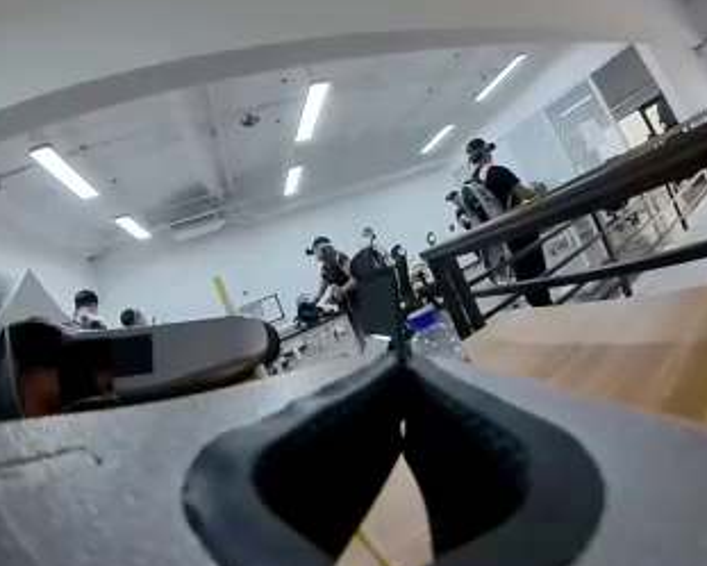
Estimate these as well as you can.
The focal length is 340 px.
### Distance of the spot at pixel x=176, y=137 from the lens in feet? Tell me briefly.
That's 12.4 feet.

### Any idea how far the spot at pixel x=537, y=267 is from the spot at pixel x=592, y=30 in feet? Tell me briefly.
That's roughly 7.6 feet.

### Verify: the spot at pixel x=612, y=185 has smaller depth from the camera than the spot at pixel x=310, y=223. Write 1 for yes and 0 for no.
1

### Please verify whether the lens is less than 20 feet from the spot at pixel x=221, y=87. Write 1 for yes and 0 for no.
1

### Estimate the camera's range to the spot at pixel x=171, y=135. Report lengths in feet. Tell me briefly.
Around 12.1 feet.

